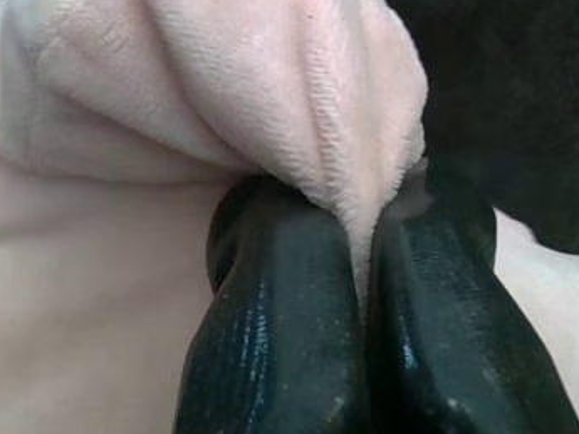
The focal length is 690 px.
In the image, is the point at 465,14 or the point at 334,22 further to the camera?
the point at 465,14

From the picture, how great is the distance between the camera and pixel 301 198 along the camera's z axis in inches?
3.08

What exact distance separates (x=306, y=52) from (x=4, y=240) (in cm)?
6.8

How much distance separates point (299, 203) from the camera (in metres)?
0.077

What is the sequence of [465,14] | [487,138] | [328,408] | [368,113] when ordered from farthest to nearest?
[487,138], [465,14], [368,113], [328,408]

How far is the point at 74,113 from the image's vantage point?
9.2 centimetres

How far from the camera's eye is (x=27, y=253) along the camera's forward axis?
115 mm

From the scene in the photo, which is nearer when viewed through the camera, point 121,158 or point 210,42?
point 210,42

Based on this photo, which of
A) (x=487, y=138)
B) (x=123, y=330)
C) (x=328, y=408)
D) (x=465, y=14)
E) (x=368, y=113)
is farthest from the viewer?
(x=487, y=138)

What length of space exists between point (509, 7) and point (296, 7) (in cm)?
29.2

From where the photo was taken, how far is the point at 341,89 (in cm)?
7.6

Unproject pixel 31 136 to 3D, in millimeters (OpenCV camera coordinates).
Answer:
(-39, -12, 102)

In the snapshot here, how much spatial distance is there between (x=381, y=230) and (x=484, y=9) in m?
0.297

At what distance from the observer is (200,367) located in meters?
0.062

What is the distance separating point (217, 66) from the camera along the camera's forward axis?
76 mm

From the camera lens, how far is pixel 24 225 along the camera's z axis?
0.115 meters

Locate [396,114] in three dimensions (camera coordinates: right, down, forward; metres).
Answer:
(0.014, -0.013, 0.085)

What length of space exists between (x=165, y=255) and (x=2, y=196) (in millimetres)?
30

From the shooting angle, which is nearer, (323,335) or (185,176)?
(323,335)

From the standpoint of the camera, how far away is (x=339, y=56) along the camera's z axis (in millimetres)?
77

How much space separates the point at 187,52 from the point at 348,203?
2.5 centimetres

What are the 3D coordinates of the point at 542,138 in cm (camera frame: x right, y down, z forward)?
(15.2, -4.8, 40.5)

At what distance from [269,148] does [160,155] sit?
0.022m
